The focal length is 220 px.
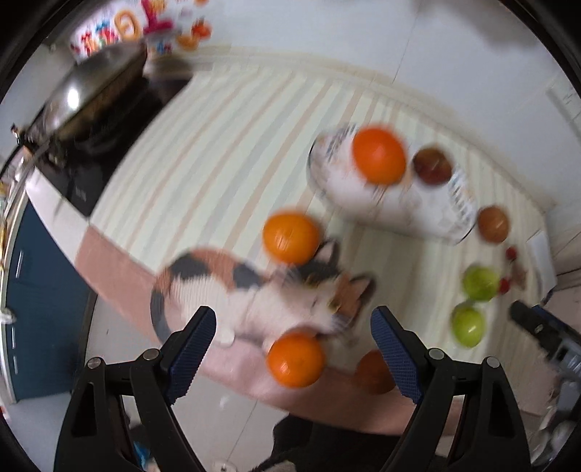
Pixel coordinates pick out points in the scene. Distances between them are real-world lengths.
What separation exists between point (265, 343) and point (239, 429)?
3.347ft

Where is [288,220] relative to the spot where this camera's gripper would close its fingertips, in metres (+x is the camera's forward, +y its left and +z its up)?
(0.109, 0.004, 0.063)

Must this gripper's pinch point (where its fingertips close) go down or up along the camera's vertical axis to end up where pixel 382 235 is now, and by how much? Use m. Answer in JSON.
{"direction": "up", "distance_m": 0.049}

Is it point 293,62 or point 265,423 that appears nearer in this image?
point 293,62

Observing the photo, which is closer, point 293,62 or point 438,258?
point 438,258

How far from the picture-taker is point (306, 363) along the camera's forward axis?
20.4 centimetres

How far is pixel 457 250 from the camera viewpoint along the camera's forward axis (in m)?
0.28

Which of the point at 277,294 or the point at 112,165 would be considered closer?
the point at 277,294

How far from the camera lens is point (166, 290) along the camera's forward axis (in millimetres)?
268

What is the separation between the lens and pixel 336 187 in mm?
292

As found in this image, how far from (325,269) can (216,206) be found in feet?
0.56

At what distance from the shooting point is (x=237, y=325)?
257 mm

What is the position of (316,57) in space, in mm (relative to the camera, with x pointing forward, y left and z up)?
(329, -49, 382)

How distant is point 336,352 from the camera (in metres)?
0.25

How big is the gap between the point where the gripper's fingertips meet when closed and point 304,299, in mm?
138

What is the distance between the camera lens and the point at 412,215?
28.3 cm

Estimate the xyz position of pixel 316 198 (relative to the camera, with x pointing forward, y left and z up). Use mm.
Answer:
(298, -33, 66)

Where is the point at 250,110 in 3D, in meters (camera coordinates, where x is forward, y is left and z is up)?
(0.346, 0.077, 0.247)

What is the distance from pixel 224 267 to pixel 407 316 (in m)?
0.25

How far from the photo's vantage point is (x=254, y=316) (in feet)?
0.85

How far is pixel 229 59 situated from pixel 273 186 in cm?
38.7

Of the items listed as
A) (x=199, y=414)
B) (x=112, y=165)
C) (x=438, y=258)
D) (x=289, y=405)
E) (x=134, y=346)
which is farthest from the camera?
(x=134, y=346)

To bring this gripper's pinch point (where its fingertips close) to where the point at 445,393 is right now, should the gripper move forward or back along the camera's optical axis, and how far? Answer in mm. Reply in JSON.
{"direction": "back", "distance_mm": 84}

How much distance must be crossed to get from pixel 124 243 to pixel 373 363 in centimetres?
39.2

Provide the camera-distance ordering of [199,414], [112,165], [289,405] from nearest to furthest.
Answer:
[289,405], [112,165], [199,414]

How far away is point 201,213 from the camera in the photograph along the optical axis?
0.29 m

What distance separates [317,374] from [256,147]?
32.2 cm
